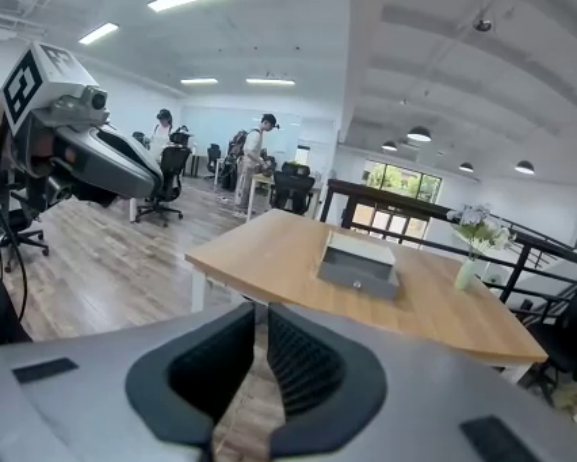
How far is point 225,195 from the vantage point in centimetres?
443.4

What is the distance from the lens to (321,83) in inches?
180.12

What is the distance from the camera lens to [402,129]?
5.459m

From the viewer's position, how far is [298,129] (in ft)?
16.839

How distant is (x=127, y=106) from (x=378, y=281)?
617.7cm

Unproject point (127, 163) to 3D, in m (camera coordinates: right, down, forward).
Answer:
(-0.138, -0.056, 0.138)

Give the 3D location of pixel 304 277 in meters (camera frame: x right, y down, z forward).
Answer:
(0.048, 0.141, 0.632)

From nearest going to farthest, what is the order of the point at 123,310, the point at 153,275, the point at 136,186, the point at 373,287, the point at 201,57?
the point at 136,186 < the point at 373,287 < the point at 123,310 < the point at 153,275 < the point at 201,57

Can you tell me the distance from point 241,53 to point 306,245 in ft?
17.910

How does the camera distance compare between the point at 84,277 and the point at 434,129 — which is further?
the point at 434,129

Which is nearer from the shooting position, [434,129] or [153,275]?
[153,275]

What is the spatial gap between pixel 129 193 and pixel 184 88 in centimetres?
703.2

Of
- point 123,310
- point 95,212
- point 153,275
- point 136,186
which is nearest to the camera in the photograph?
point 136,186

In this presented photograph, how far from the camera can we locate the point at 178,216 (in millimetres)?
2728

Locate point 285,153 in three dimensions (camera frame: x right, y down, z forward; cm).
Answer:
(-6.2, -209.7, 531.8)

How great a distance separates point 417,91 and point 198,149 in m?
6.006

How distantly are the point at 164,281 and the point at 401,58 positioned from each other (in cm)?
515.6

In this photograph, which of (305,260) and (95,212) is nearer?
(305,260)

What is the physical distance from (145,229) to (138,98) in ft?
14.498

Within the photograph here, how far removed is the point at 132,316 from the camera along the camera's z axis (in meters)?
1.063

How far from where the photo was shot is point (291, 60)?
157.49 inches

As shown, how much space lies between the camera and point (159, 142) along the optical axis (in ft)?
6.924

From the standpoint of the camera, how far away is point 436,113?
4541mm
